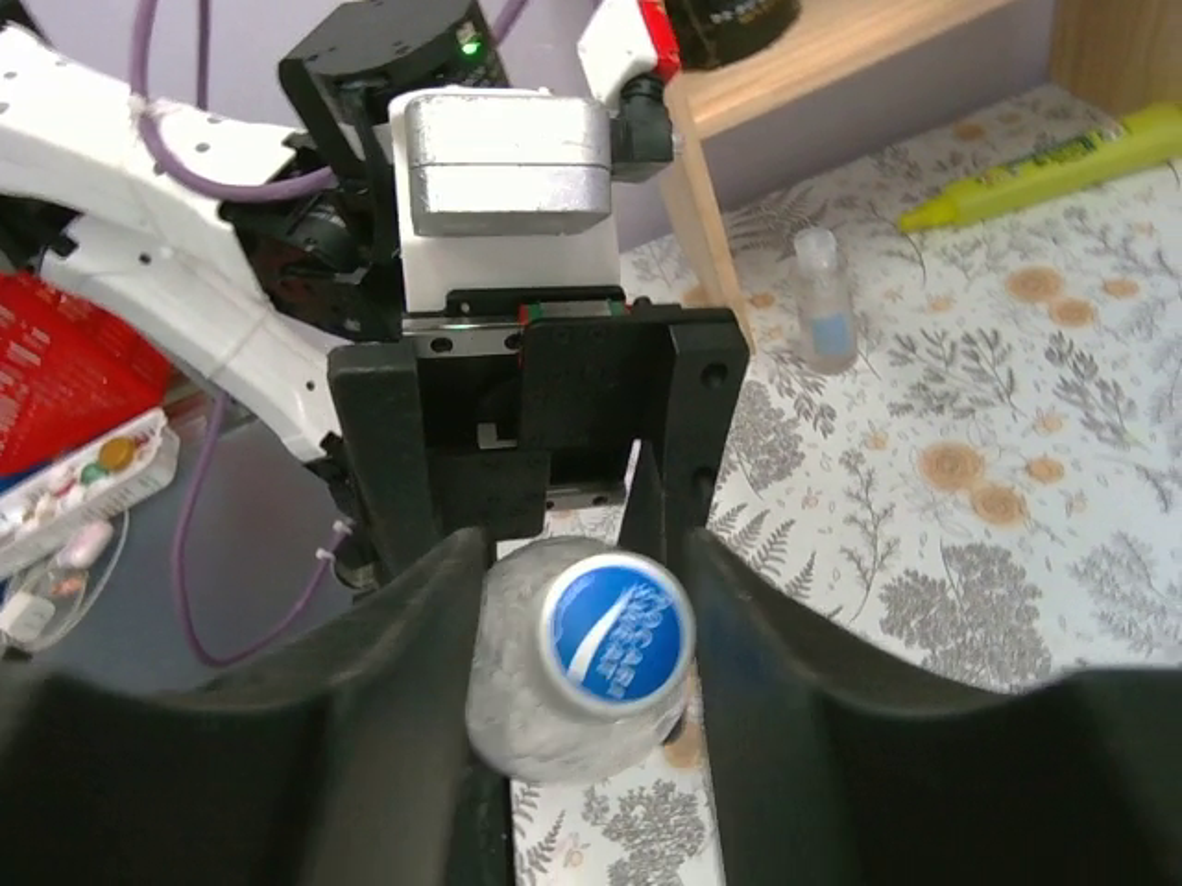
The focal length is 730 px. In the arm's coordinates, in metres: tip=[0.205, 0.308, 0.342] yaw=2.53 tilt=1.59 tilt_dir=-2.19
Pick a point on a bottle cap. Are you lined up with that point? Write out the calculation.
Bottle cap: pixel (617, 617)
Going straight down, the gripper lands at: (800, 871)
Offset right in the image ≈ 0.012 m, ignoring height (the point only appears left of the landing spot because of the viewpoint)
Offset up in the image ≈ -0.026 m, ignoring height (the point only appears above the landing spot because of the viewpoint)
Image right, in the arm's axes = (cos(yaw), sin(yaw)) = (cos(2.53), sin(2.53)) = (-0.819, 0.574)
Image up, in the arm's axes = (-sin(yaw), cos(yaw)) = (-0.574, -0.819)
Move = offset right × image right + offset up × image up = 0.012 × (-0.819, 0.574) + (-0.026) × (-0.574, -0.819) = (0.005, 0.028) m
New position = tip + move = (0.205, 0.308) + (0.005, 0.028) = (0.210, 0.336) m
Length of the move = √(0.005² + 0.028²) = 0.028 m
Lined up (within 0.02 m)? 0.028 ≥ 0.02, so no
